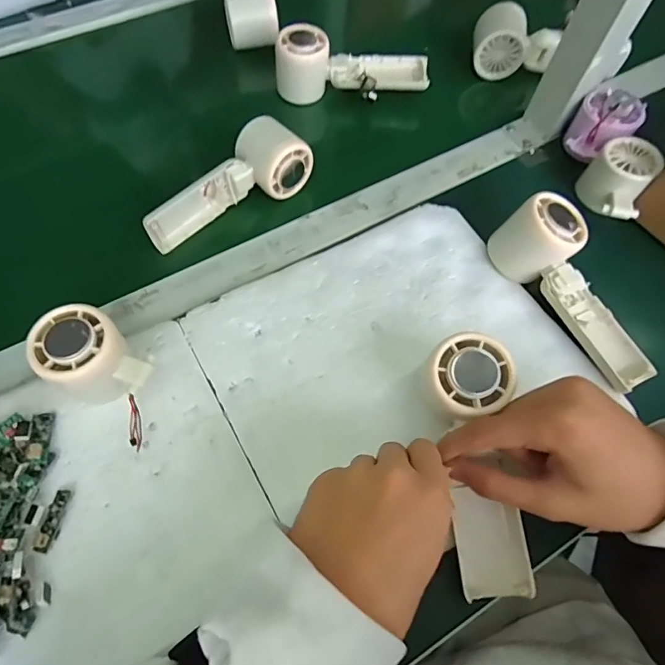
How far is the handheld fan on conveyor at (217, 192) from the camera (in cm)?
41.8
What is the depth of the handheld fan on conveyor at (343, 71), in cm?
48.9
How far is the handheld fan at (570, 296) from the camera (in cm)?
37.0
